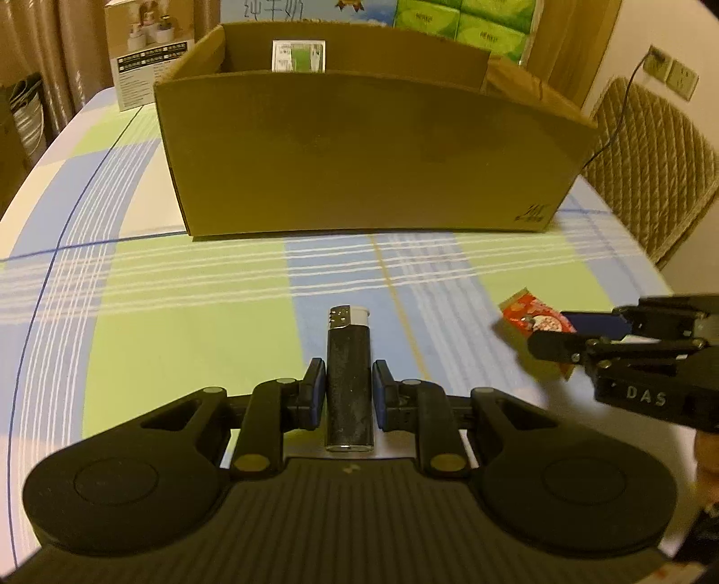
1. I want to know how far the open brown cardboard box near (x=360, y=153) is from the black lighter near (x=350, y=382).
~14.0 cm
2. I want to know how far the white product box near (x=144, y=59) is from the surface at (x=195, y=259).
~36.4 cm
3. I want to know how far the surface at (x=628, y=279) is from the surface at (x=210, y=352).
~41.2 cm
